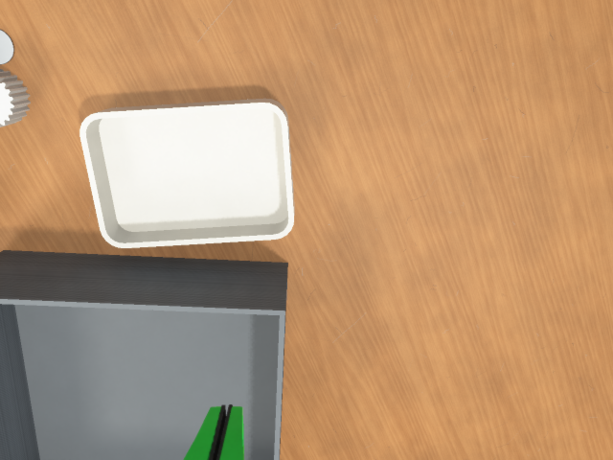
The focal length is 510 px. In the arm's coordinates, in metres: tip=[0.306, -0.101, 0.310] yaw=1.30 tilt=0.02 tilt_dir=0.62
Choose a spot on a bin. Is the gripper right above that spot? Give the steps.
Bin: pixel (137, 356)
Where the gripper would land: (279, 152)
Gap right in the picture ~ -0.124 m
Gap up in the picture ~ -0.170 m
Picture right, in the arm's axes = (cos(yaw), sin(yaw)) = (cos(1.30), sin(1.30)) = (0.267, 0.964)
Picture up, in the arm's axes = (-sin(yaw), cos(yaw)) = (-0.964, 0.267)
Move = gap right * picture right + gap up * picture up = -0.124 * (0.267, 0.964) + (-0.170) * (-0.964, 0.267) = (0.131, -0.165) m
New position = tip + move = (0.306, -0.101) + (0.131, -0.165) = (0.437, -0.266) m
Length of the move = sqrt(0.131**2 + (-0.165)**2) = 0.211 m
Lined up (within 0.02 m)? 0.211 >= 0.02, so no
